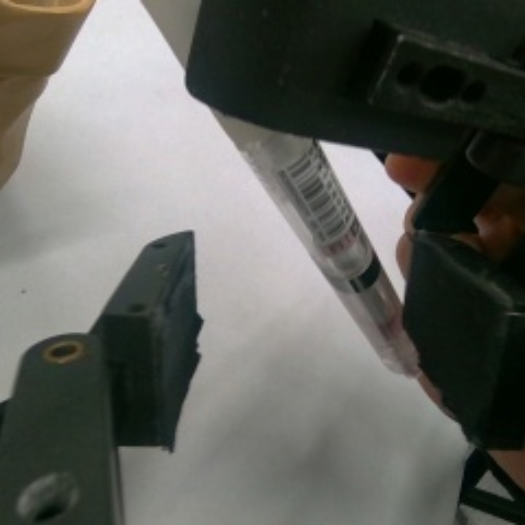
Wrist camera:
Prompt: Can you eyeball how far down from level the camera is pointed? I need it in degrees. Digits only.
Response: 34

